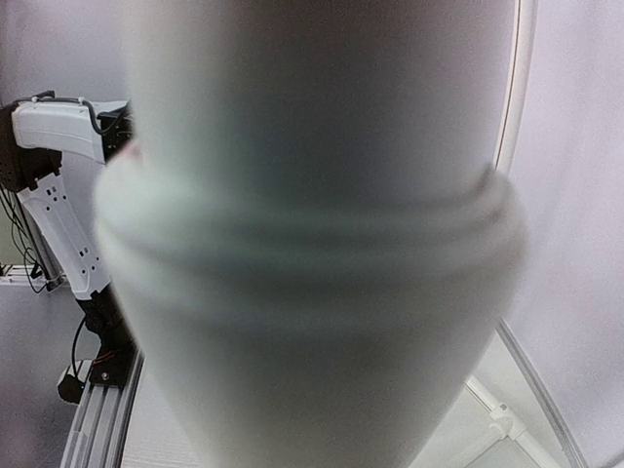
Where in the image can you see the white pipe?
(312, 244)

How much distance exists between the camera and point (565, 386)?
1.451ft

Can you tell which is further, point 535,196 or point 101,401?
point 535,196

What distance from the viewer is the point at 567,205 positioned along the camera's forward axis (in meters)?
0.470

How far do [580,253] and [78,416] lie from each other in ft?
2.873

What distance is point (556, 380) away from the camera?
47.3cm

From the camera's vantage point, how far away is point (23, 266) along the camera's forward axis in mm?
702

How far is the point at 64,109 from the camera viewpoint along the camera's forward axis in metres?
0.287

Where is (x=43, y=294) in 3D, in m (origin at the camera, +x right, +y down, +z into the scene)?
(-0.621, 0.143, 0.623)

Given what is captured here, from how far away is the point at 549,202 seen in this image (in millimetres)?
520

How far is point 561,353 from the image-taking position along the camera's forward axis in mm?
471

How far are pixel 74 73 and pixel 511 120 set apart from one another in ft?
2.922

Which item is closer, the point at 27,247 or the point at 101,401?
the point at 101,401

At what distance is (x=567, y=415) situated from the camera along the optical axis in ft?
1.355

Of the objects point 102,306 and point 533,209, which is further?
point 533,209

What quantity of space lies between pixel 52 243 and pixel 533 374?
2.824 feet

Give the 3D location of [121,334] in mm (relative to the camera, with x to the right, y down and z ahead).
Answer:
(-326, 178, 519)

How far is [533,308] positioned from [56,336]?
3.195 ft
